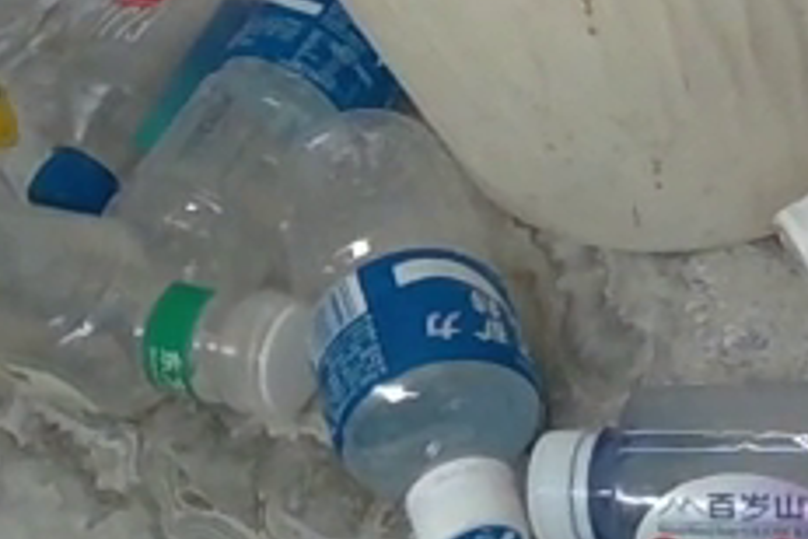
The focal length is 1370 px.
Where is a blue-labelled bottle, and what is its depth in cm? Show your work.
Position in the image: (431, 383)
Edge pixels: (319, 380), (516, 316)
Size in pixels = sqrt((516 - 319)**2 + (380 - 316)**2) = 207 px
Real size ~ 6.0 cm
Distance = focal length * real size / size in pixels = 1370 * 6.0 / 207 = 39.7 cm
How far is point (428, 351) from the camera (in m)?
0.383
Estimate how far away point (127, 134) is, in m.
0.555
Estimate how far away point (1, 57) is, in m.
0.695
